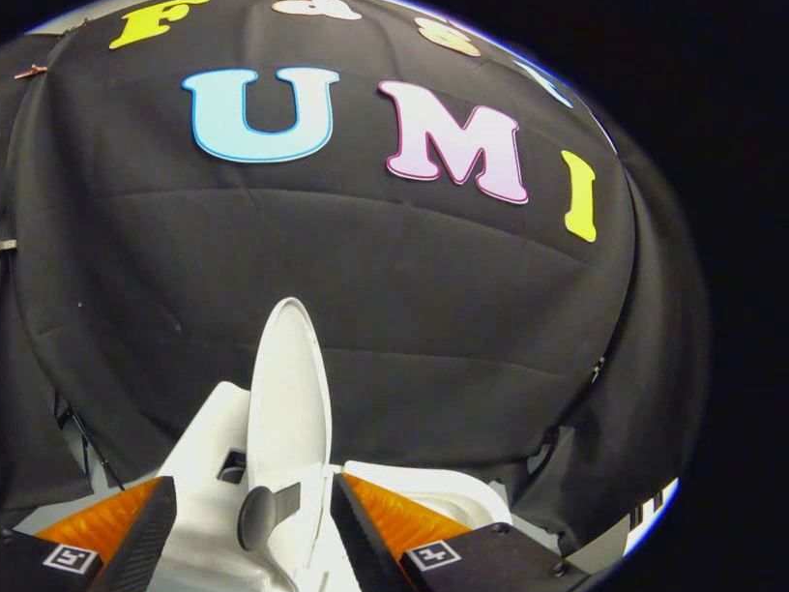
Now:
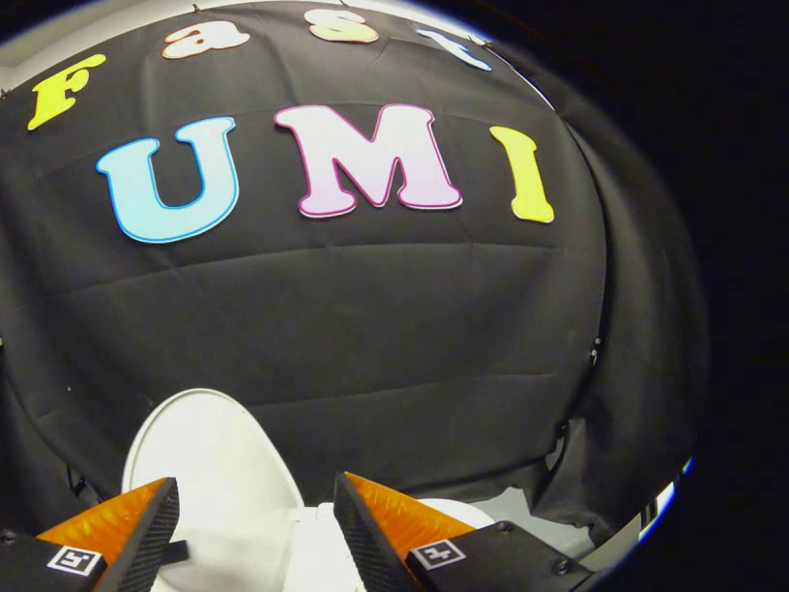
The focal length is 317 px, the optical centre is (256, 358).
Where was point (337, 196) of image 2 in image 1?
[424, 164]
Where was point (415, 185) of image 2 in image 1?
[492, 175]
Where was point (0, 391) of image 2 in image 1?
[1, 299]
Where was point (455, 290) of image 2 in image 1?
[503, 276]
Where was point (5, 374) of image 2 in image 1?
[12, 281]
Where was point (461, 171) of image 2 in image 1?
[532, 177]
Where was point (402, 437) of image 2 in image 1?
[418, 406]
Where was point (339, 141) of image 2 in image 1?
[435, 120]
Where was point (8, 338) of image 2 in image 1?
[24, 242]
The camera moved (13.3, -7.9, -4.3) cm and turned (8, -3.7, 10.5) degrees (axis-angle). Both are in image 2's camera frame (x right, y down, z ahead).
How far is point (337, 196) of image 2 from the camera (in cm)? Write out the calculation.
In image 1: (424, 164)
Lens distortion: too large to triangulate
Depth ~ 56.4 cm
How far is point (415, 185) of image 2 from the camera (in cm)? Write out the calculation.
In image 1: (492, 175)
Lens distortion: too large to triangulate
Depth ~ 52.0 cm
